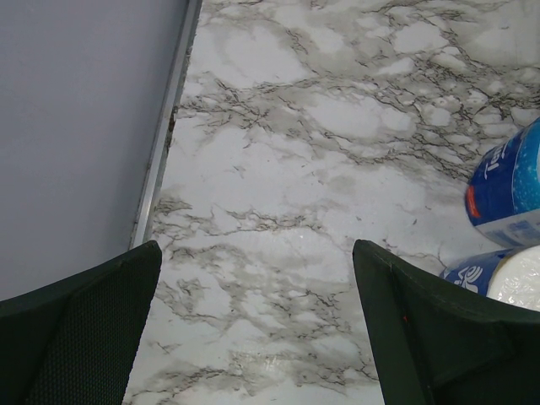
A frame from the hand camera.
Figure out whether point <406, 348> or point <181, 188> is nearer the camera. Answer in a sentence.
Weighing point <181, 188> against point <406, 348> for camera distance, the nearer is point <406, 348>.
Which one is more in the foreground, point <53, 355> or point <90, 234>? Answer in a sentence.
Between point <53, 355> and point <90, 234>, the one more in the foreground is point <53, 355>.
Next, the distance between point <258, 241> and point <90, 234>. Answer in a sentence.
The actual distance between point <258, 241> and point <90, 234> is close to 0.172m.
In this photo, does point <258, 241> lie less than 0.7m from the point the shot was taken from? True or false?
true
So how far away from us is point <264, 104> in this picture? Tell me briefly.
The image puts point <264, 104> at a depth of 0.375m.
Camera-to-point <289, 67> range? Tell me briefly.
The range from the camera to point <289, 67> is 0.381m.
Compute the norm of the vector from point <264, 104> to point <53, 355>. Tell me briefly.
The distance of point <264, 104> from point <53, 355> is about 0.338m.
